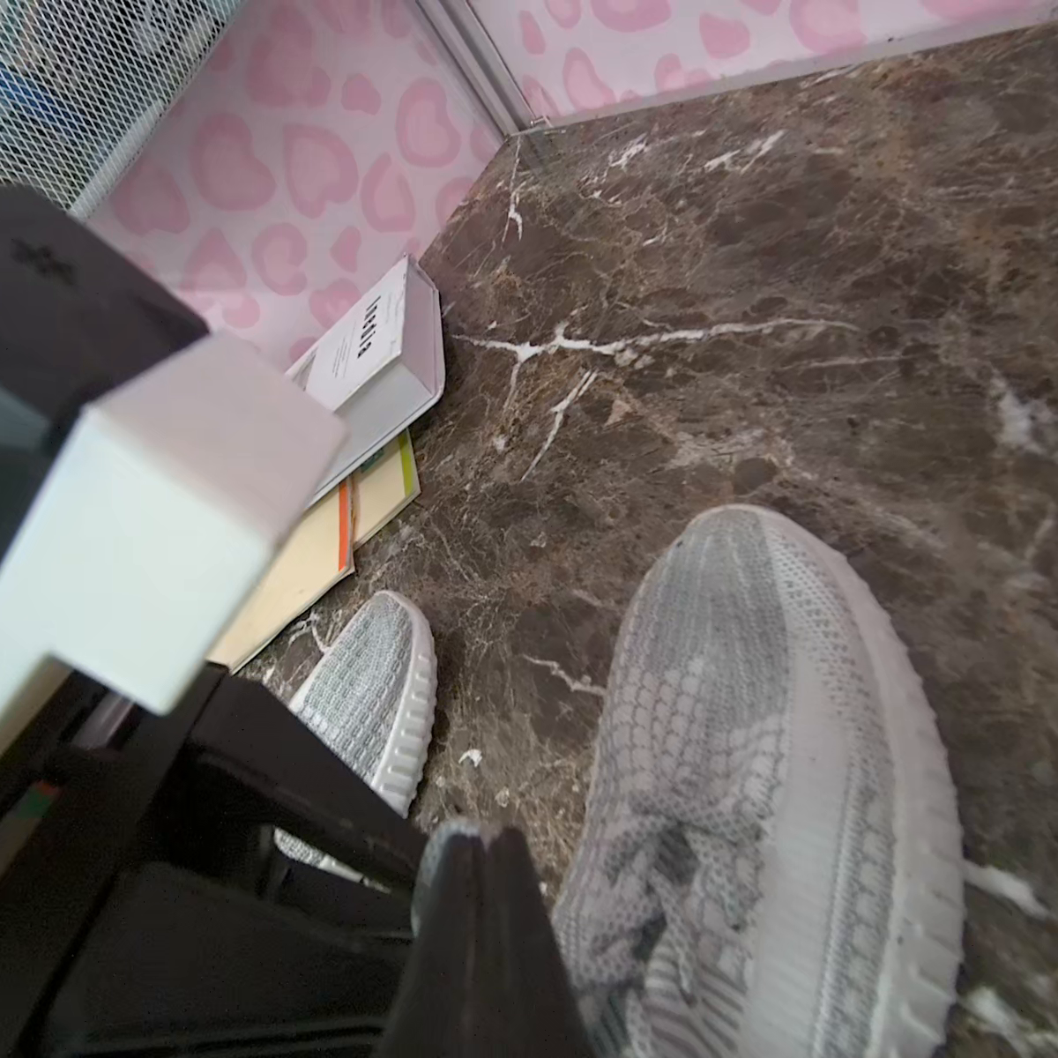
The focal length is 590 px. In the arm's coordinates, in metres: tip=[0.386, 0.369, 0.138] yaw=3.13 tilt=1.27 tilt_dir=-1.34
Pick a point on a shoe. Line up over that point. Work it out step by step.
Shoe: at (758, 909)
Going straight down, the gripper lands at: (653, 935)
Offset right in the image ~ 0.021 m
Offset up in the image ~ 0.004 m
Image right, in the arm's axes = (cos(yaw), sin(yaw)) = (cos(3.13), sin(3.13)) = (-1.000, 0.012)
Image up, in the arm's axes = (-sin(yaw), cos(yaw)) = (-0.012, -1.000)
Move = offset right * image right + offset up * image up = 0.021 * (-1.000, 0.012) + 0.004 * (-0.012, -1.000) = (-0.021, -0.004) m
New position = tip + move = (0.386, 0.369) + (-0.021, -0.004) = (0.365, 0.365) m
Distance to move = sqrt((-0.021)**2 + (-0.004)**2) = 0.021 m
Already lined up (within 0.02 m)? 0.021 >= 0.02, so no
